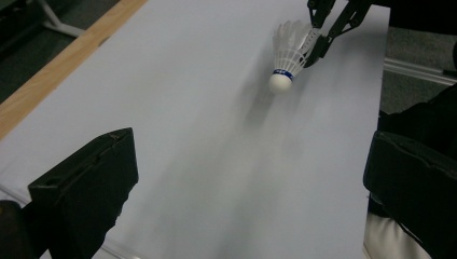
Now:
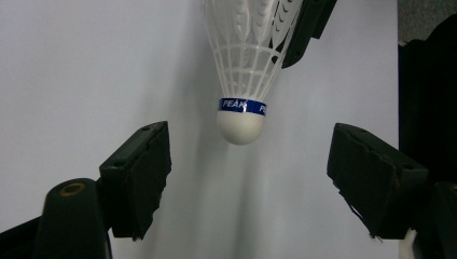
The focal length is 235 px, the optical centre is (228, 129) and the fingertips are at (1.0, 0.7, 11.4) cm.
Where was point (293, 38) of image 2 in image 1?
[311, 53]
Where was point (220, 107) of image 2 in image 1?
[273, 73]
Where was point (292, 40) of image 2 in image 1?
[310, 54]
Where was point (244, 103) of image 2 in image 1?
[284, 71]
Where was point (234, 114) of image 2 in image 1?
[278, 75]
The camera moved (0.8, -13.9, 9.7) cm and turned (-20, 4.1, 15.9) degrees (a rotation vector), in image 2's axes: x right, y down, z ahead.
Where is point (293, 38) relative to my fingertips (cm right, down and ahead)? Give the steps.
In image 1: (311, 53)
Lens distortion: small
With the camera's turn undone = (311, 53) rotated by (20, -4.1, -15.9) degrees = (267, -74)
Disparity in y = -74 - 38 = -112 px
Pixels from centre = -74 - 129 = -203 px
Depth = (focal length * move down - pixels from centre * move ahead) / disparity = (235 * (-13.9) - (-203) * 9.7) / (-112) = (-3266.5 - (-1969.1)) / (-112) = -1297.4 / (-112) = 11.6 cm
Right of the camera = (x - centre x) * depth / focal length = (293 - 228) * 11.6 / 235 = 3.2 cm
Down from the camera = (y - centre y) * depth / focal length = (38 - 129) * 11.6 / 235 = -4.5 cm
From the fingertips = (right, down, depth) - fingertips = (3.2, -4.5, 11.6) - (1.0, 0.7, 11.4) = (2.2, -5.2, 0.2) cm
Between the fingers? no
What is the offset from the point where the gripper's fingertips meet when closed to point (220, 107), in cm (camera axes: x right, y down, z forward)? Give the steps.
In image 1: (273, 73)
Lens distortion: small
With the camera's turn undone = (273, 73) rotated by (20, -4.1, -15.9) degrees = (230, -34)
Disparity in y = -34 - 107 = -141 px
Pixels from centre = -34 - 129 = -163 px
Depth = (focal length * move down - pixels from centre * move ahead) / disparity = (235 * (-13.9) - (-163) * 9.7) / (-141) = (-3266.5 - (-1581.1)) / (-141) = -1685.4 / (-141) = 12.0 cm
Right of the camera = (x - centre x) * depth / focal length = (220 - 228) * 12.0 / 235 = -0.4 cm
Down from the camera = (y - centre y) * depth / focal length = (107 - 129) * 12.0 / 235 = -1.1 cm
From the fingertips = (right, down, depth) - fingertips = (-0.4, -1.1, 12.0) - (1.0, 0.7, 11.4) = (-1.4, -1.8, 0.6) cm
Between the fingers? maybe
